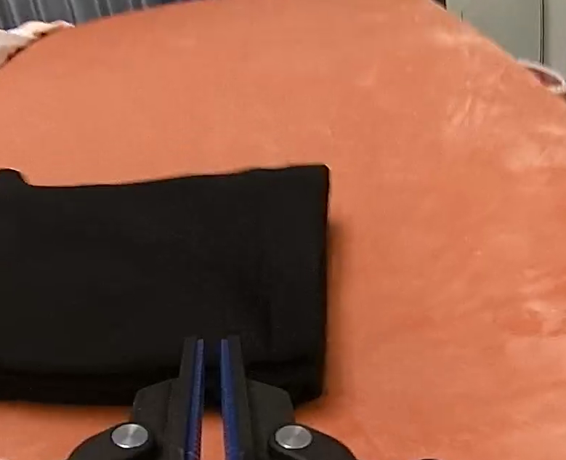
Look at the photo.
Which is further into the scene, point (527, 228) or point (171, 294)? Answer in a sentence.
Answer:
Looking at point (527, 228) and point (171, 294), the one further back is point (527, 228).
Where along the depth axis is point (341, 166), counting from the camera? Answer in a sentence.
Answer:
From the lens, point (341, 166) is about 0.405 meters away.
What's the depth to point (539, 144)? Answer in a sentence.
Answer:
The depth of point (539, 144) is 0.417 meters.
distance camera point (20, 205)
Answer in a sentence.
Answer:
The distance from the camera to point (20, 205) is 0.356 meters.
Say which is more distant from the camera: point (296, 4) or point (62, 300). Answer in a sentence.
Answer:
Between point (296, 4) and point (62, 300), the more distant from the lens is point (296, 4).
What is the Euclidean distance between point (62, 300) and point (171, 294)? Answer in a sentence.
Answer:
Point (62, 300) and point (171, 294) sit about 0.076 meters from each other.
how far apart point (20, 205) and point (296, 4)
Answer in a sentence.
Answer:
The segment joining point (20, 205) and point (296, 4) has a length of 0.938 meters.
